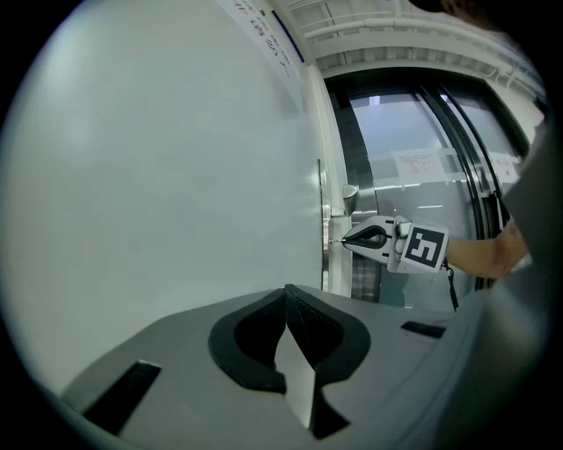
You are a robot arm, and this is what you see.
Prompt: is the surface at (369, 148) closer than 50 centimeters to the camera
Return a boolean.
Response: false

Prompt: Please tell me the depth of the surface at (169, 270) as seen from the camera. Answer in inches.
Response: 1.8 inches

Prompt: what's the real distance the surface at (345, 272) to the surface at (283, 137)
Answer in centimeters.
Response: 35.7 centimeters

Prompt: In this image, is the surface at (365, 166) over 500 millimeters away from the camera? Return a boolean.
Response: true

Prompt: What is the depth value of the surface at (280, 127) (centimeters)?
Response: 13.9 centimeters

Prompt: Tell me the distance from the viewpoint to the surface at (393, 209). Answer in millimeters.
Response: 586 millimeters

